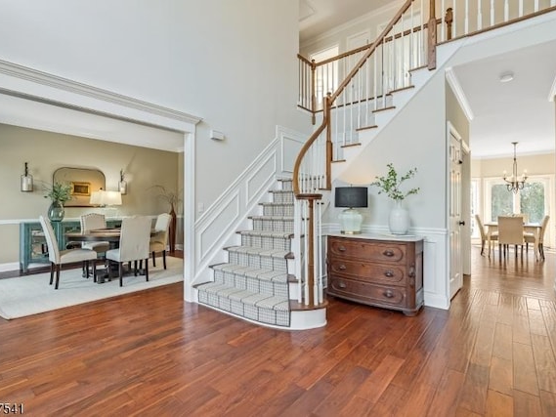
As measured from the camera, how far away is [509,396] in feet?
5.81

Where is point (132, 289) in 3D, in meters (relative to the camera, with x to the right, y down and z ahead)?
(-2.07, 1.16, 4.14)

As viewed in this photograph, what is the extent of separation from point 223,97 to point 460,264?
433 cm

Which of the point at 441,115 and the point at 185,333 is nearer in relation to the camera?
the point at 185,333

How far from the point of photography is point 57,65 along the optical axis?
269cm

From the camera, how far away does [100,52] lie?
2949mm

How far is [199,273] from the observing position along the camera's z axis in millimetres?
3705

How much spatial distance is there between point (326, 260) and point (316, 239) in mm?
930

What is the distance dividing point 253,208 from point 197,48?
2.30 meters

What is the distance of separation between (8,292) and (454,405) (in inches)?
206

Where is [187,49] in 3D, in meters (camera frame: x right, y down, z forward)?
(-1.15, -2.02, 3.66)

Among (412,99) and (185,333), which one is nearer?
(185,333)

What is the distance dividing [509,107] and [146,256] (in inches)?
248

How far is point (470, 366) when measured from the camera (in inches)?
82.9

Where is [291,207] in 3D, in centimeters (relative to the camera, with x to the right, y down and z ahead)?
(20, -1, 416)

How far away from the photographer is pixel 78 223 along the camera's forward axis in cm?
582

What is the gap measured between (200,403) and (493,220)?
10526 millimetres

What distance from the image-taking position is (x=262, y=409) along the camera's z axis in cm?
169

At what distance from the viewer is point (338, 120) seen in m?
5.12

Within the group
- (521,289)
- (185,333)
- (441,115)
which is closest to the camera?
(185,333)

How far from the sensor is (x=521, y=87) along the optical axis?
12.3ft

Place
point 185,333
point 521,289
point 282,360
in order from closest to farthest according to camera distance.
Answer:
point 282,360 < point 185,333 < point 521,289
